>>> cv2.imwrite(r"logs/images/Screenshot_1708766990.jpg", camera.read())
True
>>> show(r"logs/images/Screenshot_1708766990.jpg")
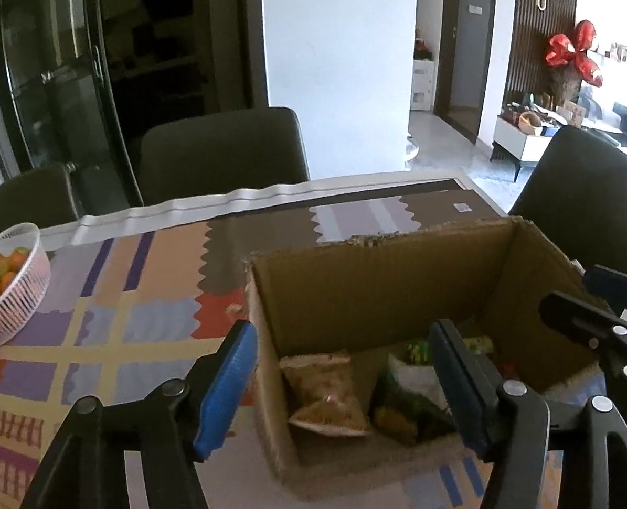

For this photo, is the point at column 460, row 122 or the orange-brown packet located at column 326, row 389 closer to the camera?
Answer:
The orange-brown packet located at column 326, row 389
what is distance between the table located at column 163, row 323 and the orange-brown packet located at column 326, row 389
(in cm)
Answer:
Approximately 22.9 cm
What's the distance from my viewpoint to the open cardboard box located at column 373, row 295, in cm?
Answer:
Approximately 25.8 cm
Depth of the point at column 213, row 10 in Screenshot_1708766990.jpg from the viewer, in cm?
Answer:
Approximately 103.9 cm
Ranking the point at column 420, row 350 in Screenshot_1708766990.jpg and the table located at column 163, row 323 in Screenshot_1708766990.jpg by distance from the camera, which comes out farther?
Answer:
The table located at column 163, row 323 in Screenshot_1708766990.jpg
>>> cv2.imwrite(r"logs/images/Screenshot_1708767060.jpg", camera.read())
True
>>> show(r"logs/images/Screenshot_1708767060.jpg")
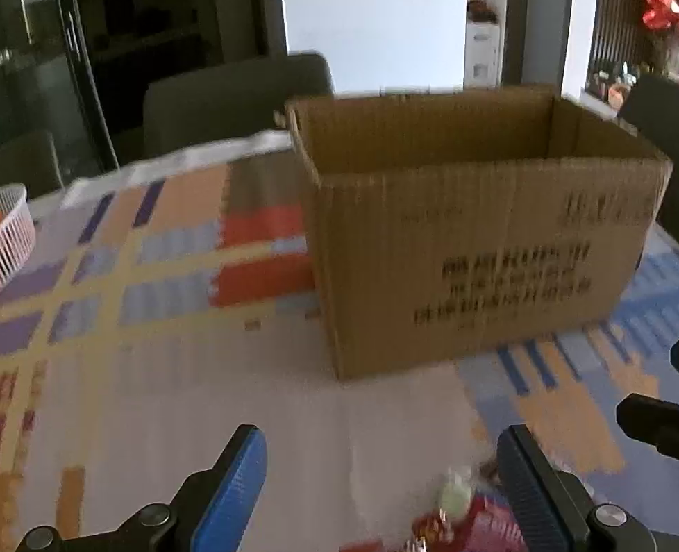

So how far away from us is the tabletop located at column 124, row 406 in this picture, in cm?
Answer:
Approximately 28.6 cm
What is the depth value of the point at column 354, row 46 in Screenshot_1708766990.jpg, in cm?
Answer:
Approximately 105.2 cm
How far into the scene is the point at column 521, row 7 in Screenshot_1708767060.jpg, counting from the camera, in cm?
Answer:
Approximately 275.7 cm
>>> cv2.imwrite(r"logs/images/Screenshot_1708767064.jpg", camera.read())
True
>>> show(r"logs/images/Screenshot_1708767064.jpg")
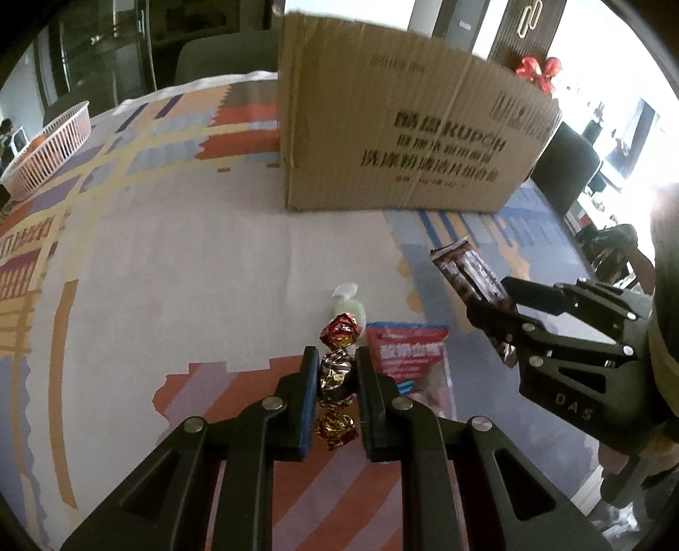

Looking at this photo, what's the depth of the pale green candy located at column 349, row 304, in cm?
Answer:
Approximately 16.1 cm
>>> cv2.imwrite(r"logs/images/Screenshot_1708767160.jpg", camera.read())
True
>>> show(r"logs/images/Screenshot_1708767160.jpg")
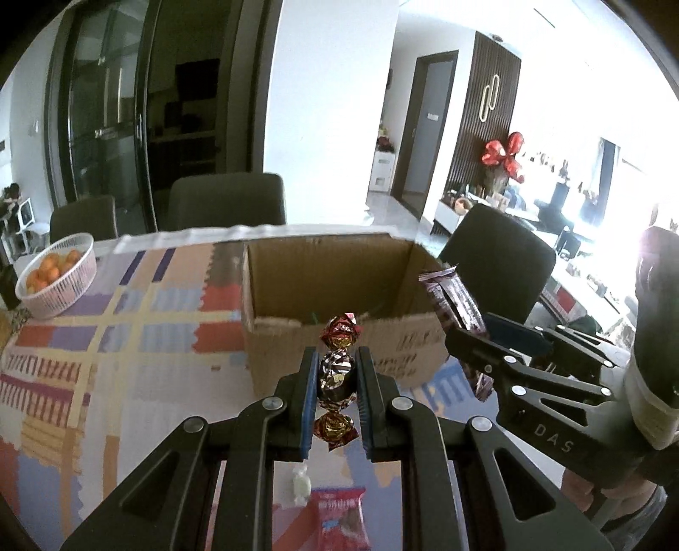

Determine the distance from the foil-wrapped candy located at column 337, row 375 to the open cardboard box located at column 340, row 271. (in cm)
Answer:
Approximately 24.6 cm
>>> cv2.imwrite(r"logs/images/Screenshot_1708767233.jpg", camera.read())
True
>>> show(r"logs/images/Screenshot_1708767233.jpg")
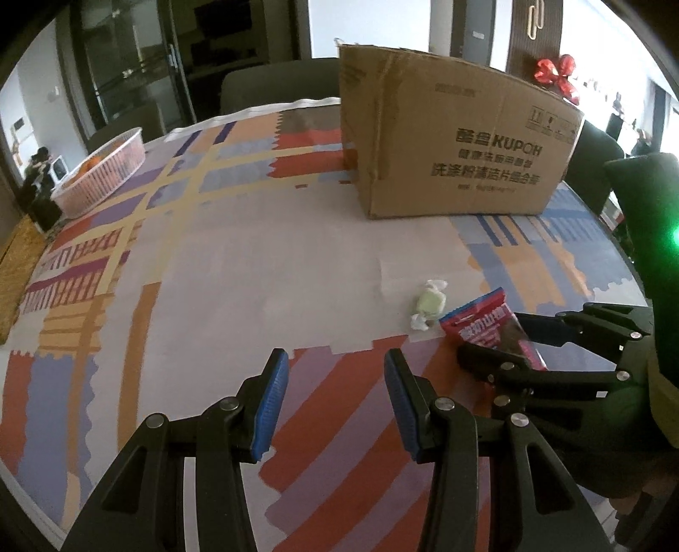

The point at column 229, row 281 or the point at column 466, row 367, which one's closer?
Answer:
The point at column 466, row 367
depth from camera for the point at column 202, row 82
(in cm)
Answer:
Approximately 111.7 cm
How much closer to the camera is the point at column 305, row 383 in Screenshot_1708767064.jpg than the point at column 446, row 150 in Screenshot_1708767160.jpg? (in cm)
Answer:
209.7 cm
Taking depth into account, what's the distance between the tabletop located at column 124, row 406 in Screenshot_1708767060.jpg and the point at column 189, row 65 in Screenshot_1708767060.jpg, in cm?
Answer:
Approximately 310.0 cm
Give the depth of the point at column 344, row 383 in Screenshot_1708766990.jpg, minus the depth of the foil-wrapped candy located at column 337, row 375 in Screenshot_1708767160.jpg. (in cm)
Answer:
14.5 cm
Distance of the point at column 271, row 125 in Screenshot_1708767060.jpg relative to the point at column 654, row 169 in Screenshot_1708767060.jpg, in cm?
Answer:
Approximately 66.9 cm
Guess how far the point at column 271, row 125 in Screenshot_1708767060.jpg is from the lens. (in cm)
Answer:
Approximately 75.2 cm
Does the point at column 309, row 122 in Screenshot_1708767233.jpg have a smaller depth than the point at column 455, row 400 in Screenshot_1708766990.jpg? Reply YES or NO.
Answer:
NO
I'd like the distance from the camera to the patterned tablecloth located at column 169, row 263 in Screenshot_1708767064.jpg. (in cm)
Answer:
Approximately 16.5 cm
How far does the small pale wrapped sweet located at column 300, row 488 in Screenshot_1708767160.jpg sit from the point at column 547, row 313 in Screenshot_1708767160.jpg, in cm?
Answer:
Approximately 227.7 cm
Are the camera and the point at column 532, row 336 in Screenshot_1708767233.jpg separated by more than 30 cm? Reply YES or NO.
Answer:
NO
